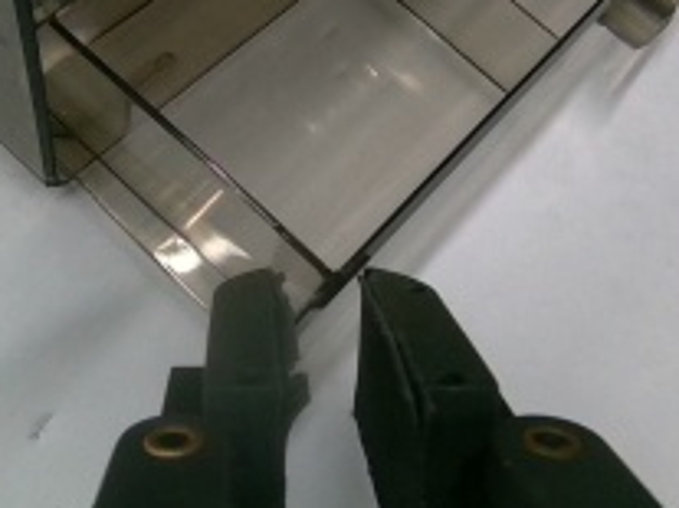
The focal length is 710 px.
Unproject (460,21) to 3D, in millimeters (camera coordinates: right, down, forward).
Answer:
(26, -51, 162)

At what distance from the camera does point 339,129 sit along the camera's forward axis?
14.2 centimetres

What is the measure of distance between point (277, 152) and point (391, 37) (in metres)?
0.04

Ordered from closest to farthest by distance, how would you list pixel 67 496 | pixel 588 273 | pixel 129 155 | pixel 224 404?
pixel 224 404 → pixel 67 496 → pixel 129 155 → pixel 588 273

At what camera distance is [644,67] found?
0.568 ft

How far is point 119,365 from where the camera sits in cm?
11.2

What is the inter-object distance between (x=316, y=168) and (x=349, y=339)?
0.04 metres

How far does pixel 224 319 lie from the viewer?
0.276 ft

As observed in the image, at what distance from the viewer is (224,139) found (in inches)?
5.26

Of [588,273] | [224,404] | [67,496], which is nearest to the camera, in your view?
[224,404]

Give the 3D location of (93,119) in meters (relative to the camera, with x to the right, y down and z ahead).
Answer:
(-0.041, -0.022, 0.113)

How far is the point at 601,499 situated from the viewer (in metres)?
0.06

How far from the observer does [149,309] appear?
0.12 m

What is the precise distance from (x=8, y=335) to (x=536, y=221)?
0.10m

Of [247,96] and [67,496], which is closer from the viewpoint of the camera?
[67,496]

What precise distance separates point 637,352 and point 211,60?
10.0cm

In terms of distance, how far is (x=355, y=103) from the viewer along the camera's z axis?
14.6cm

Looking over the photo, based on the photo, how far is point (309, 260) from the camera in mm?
114

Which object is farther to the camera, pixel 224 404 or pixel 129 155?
pixel 129 155

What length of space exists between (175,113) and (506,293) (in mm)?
71

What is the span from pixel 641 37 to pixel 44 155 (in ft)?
0.37

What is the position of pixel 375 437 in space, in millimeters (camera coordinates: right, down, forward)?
(4, 23, 89)
